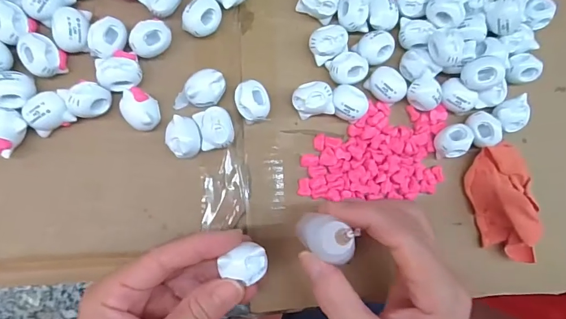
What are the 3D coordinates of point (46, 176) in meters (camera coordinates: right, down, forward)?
(-0.148, 0.011, 0.243)

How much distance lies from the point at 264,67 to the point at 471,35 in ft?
0.470

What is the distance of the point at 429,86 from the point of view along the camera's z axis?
0.256m

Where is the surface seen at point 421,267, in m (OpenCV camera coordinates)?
(0.068, 0.053, 0.192)

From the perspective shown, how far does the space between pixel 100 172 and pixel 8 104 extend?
0.064m

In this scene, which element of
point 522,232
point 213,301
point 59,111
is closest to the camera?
point 213,301

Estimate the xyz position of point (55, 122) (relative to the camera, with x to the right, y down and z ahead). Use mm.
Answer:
(-135, -22, 232)

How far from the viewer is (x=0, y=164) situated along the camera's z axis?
0.237 metres

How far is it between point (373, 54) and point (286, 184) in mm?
105

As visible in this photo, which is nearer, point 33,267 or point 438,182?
point 33,267

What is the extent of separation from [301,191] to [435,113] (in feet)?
0.357

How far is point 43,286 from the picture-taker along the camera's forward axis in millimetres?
241

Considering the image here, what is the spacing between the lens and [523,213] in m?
0.246

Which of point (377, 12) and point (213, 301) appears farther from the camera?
point (377, 12)

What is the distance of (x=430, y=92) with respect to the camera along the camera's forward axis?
0.256 m

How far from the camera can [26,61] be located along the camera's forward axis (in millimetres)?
231

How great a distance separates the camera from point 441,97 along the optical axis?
0.874 feet

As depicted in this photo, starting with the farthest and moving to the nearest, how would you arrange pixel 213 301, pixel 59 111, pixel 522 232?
pixel 522 232 → pixel 59 111 → pixel 213 301

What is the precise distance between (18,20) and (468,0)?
291 mm

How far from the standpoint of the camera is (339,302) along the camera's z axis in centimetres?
20.1

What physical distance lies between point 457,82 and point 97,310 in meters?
0.258

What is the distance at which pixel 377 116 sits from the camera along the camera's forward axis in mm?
268

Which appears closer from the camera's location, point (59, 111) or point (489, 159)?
point (59, 111)
